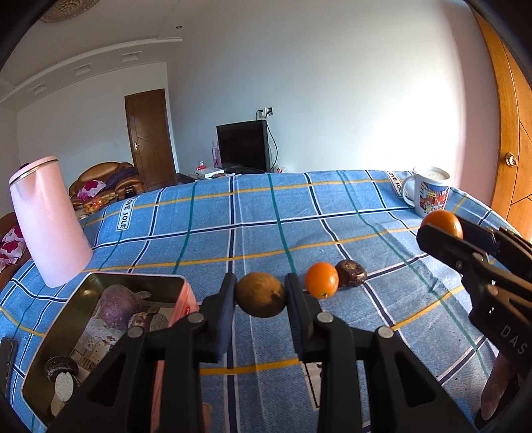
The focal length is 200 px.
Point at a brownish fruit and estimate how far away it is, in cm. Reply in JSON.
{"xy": [261, 294], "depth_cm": 10.0}
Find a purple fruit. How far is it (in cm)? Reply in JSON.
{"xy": [118, 306], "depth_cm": 14.8}
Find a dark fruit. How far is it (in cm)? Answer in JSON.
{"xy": [350, 272], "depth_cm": 19.9}
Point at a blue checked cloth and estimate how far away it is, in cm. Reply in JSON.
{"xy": [266, 213], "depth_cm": 35.7}
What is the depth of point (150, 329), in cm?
13.6
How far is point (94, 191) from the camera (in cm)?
237.8
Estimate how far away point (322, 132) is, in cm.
127.0
